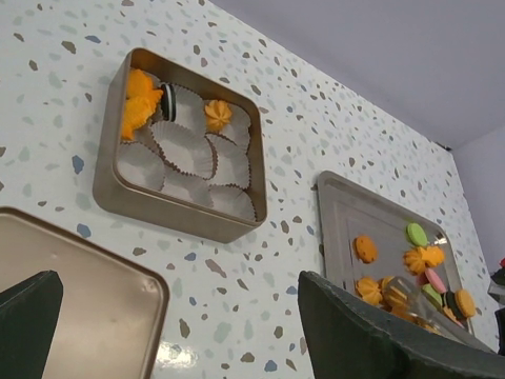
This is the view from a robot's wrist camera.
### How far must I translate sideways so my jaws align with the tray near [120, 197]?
left: 6.6 cm

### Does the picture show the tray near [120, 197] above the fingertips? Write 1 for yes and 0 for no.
1

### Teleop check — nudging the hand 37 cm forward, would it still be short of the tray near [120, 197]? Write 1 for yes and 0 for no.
0

